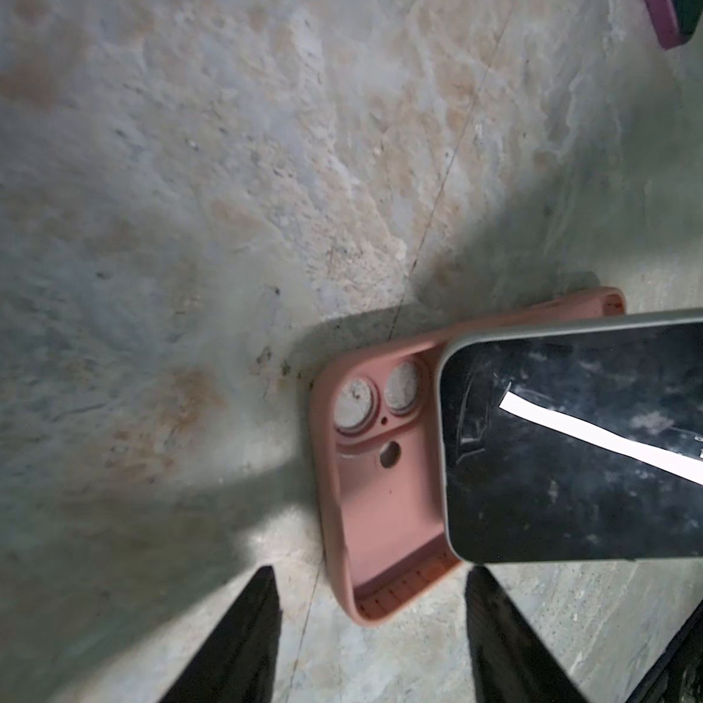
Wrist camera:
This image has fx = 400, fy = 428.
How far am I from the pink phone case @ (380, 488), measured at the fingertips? 0.031 m
